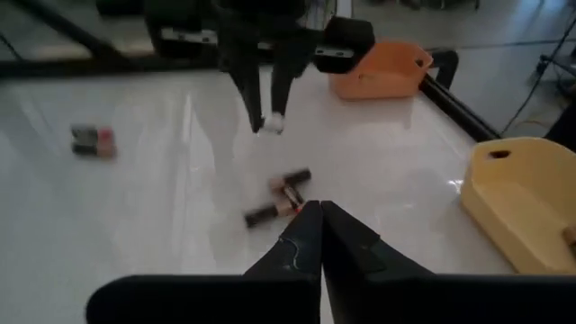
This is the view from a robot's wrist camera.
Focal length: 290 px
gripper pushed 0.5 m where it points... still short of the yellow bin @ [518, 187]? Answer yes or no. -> No.
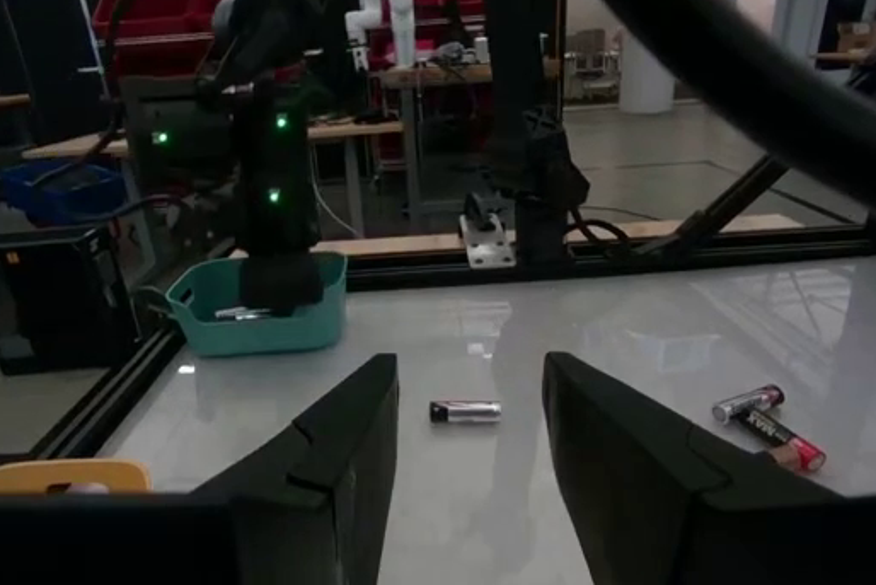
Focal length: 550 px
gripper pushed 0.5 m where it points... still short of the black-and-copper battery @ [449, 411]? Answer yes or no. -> No.
